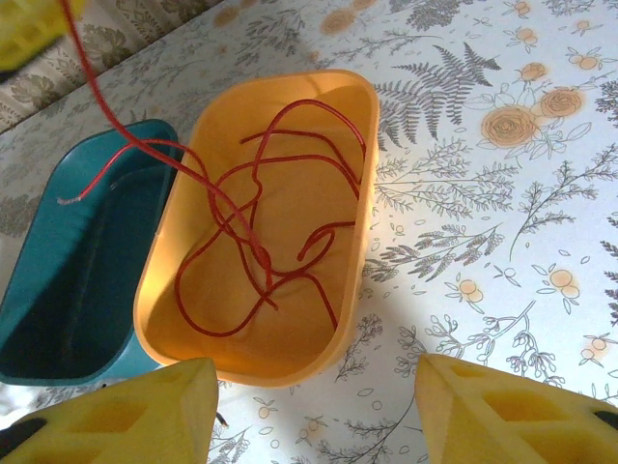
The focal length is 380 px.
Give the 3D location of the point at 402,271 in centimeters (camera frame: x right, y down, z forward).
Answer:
(6.8, 3.0, 28.5)

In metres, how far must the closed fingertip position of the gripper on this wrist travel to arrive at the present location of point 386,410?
0.185

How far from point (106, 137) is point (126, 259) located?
128 millimetres

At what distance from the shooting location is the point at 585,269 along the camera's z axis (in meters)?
0.242

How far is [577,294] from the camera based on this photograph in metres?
0.238

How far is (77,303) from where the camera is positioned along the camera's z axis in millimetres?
386

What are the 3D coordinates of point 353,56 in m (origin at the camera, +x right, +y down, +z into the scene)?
(0.044, -0.185, 0.396)

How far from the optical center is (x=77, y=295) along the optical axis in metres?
0.389

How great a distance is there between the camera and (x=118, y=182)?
1.421ft

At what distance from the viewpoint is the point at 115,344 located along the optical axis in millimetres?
350

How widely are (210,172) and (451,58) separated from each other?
248mm

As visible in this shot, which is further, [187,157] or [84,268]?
[84,268]

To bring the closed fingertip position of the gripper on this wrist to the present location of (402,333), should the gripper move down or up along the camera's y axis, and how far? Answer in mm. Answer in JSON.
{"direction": "down", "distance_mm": 36}

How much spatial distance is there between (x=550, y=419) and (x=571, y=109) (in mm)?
302

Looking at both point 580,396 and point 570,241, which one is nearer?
point 580,396

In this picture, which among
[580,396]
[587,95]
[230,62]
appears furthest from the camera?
[230,62]

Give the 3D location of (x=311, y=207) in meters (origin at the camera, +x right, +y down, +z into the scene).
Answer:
(0.000, -0.021, 0.333)

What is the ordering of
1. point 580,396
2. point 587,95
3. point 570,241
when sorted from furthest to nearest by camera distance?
point 587,95
point 570,241
point 580,396

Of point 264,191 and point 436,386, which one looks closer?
point 436,386

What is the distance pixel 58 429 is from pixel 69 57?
0.661 m

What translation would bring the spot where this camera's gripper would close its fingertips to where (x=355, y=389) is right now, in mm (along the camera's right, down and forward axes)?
(30, 74, 170)

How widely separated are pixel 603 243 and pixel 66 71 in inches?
27.74

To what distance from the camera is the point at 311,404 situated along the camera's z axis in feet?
0.885

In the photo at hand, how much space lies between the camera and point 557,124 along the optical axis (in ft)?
0.944

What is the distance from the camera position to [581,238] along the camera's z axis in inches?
9.86

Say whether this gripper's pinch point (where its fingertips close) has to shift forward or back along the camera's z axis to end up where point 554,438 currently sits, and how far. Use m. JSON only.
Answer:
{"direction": "back", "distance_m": 0.035}

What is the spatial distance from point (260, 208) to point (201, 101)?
19.4 cm
